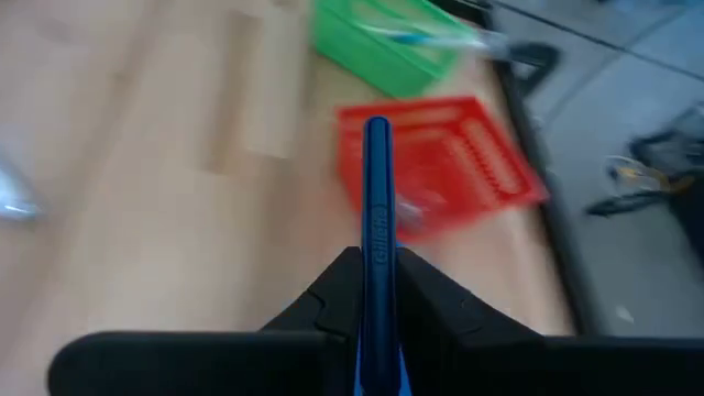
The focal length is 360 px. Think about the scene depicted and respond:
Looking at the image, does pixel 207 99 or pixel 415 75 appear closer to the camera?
pixel 207 99

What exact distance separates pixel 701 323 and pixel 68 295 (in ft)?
7.41

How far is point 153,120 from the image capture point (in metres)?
0.28

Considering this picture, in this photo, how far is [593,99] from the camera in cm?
227.9

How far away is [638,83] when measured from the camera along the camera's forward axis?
2598mm

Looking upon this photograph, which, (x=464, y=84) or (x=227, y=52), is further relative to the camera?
(x=464, y=84)

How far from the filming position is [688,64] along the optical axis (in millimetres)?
3001

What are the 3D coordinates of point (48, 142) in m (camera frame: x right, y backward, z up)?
(-0.205, -0.241, 0.039)

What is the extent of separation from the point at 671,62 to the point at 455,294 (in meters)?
4.08

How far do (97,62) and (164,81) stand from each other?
0.168ft

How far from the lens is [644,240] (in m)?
1.74

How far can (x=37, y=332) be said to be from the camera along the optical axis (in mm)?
190

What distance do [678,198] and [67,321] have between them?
242.3 cm

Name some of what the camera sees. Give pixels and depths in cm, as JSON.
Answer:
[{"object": "blue toothbrush", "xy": [376, 187], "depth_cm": 10.6}]

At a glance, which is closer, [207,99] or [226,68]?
[207,99]

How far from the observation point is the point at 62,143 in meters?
0.24

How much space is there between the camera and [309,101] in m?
0.34

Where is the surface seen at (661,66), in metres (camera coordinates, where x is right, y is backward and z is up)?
(2.552, -2.880, 1.079)
